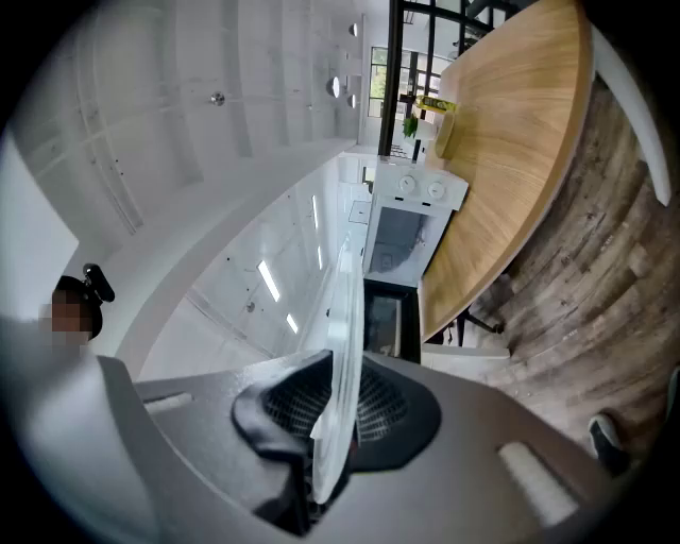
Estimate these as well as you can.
### For this image, determine the depth of the point at (439, 141). Answer in feet. Answer in JSON.
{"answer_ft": 1.5}

### What's the distance to the point at (308, 324) from the camera position, in feet? Answer in JSON.
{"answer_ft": 17.4}

### Depth reading at the point at (307, 317), in feet? Answer in JSON.
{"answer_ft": 18.0}

### The point at (332, 190) or the point at (281, 401), which one's closer? Answer in JSON.
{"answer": "point at (281, 401)"}

### Report the depth value at the point at (378, 323). Answer in feet. Answer in JSON.
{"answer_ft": 1.7}

### what is distance of the point at (332, 221) to the camera
Answer in feet. Answer in JSON.
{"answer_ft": 17.7}

### how far the point at (307, 317) from the point at (308, 324)
Answer in feet. Answer in JSON.
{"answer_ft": 1.0}

